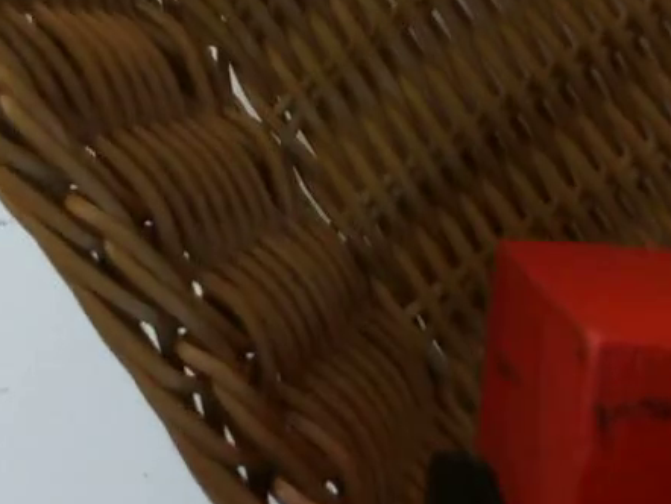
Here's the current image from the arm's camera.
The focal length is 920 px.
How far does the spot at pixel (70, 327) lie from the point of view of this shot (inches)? 10.3 inches
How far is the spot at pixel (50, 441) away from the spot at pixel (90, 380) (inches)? 0.8 inches
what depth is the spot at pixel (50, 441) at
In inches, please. 10.2 inches
